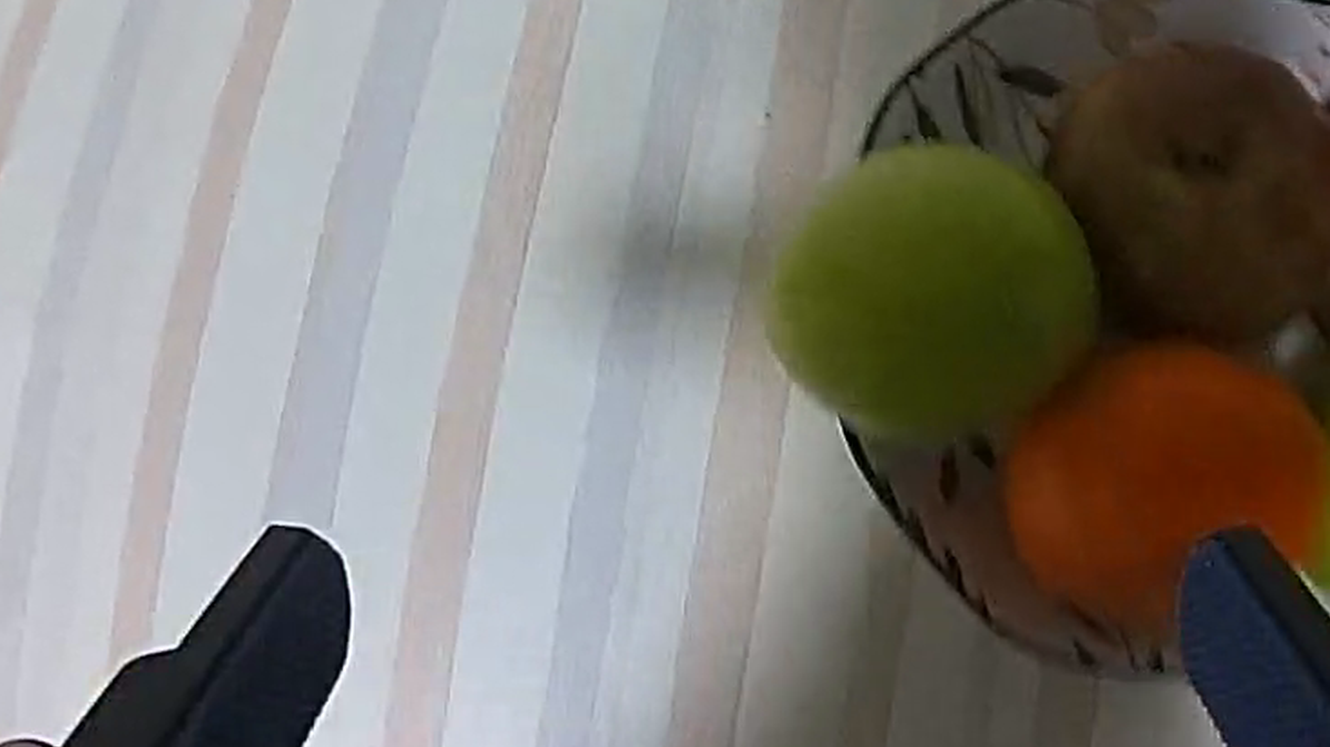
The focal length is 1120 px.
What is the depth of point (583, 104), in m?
0.27
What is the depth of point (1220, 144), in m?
0.20
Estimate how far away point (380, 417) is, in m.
0.25
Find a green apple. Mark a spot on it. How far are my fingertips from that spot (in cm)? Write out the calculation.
Where the fingertips would meet: at (755, 511), depth ≈ 13.1 cm
Green apple: at (935, 287), depth ≈ 17.9 cm
Ahead = object depth - fingertip depth = 17.9 - 13.1 = 4.8 cm
Right of the fingertips ≈ 2.9 cm
Down from the fingertips ≈ -2.4 cm
Distance = √(ahead² + right² + down²) = √(4.8² + 2.9² + (-2.4)²) = 6.1 cm
